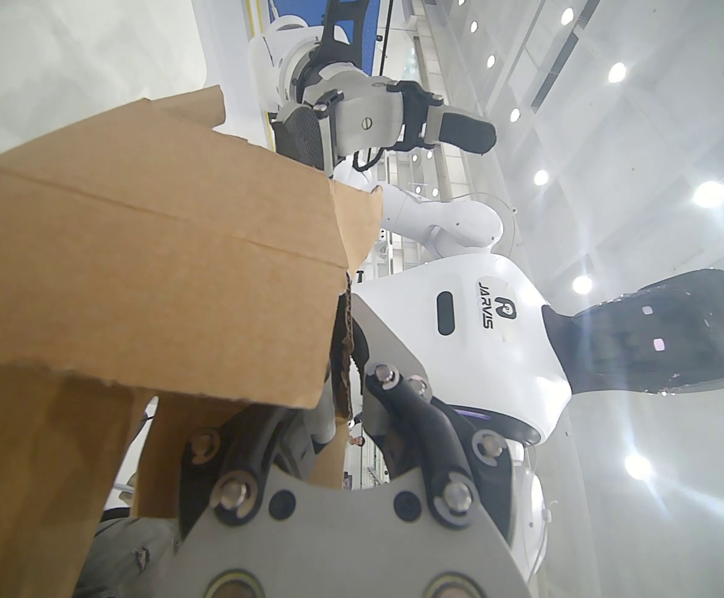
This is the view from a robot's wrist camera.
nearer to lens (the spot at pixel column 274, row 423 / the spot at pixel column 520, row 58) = spot at pixel column 274, row 423
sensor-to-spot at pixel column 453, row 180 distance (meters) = 5.37
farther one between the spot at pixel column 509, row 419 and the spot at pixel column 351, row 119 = spot at pixel column 509, row 419
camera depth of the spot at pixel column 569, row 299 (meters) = 3.61
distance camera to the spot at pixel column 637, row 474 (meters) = 2.66
